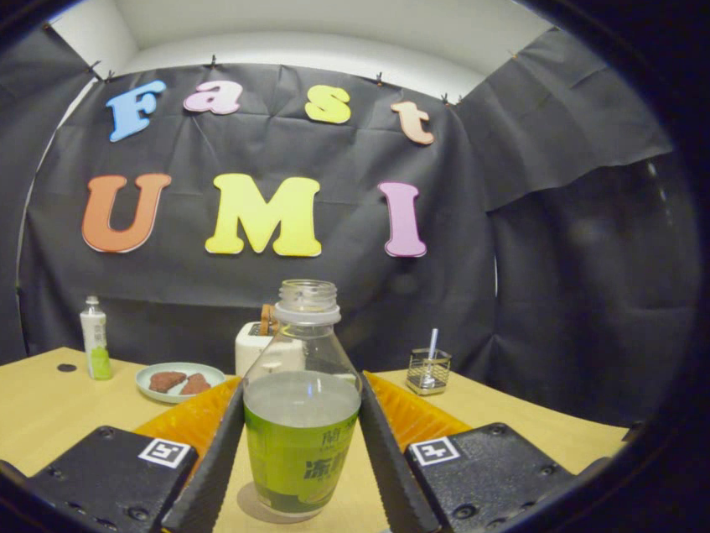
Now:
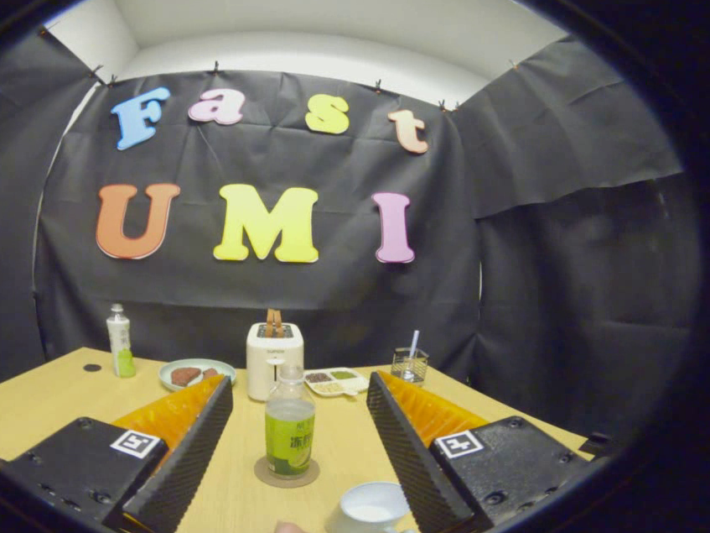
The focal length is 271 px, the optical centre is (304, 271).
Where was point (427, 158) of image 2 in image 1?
[434, 149]
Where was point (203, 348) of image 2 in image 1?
[192, 351]
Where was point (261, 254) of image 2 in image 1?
[258, 247]
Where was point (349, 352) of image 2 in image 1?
[355, 352]
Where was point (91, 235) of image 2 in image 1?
[78, 228]
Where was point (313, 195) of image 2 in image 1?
[315, 185]
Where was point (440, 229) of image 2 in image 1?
[451, 223]
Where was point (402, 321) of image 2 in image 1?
[415, 321]
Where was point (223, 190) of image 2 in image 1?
[217, 180]
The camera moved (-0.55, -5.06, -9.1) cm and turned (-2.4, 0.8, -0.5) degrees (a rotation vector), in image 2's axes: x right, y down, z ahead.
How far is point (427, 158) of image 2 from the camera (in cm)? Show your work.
Same point in image 1: (434, 149)
Lens distortion: too large to triangulate
Depth ≈ 102.1 cm
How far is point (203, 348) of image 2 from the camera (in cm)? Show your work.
Same point in image 1: (192, 351)
Lens distortion: too large to triangulate
Depth ≈ 77.3 cm
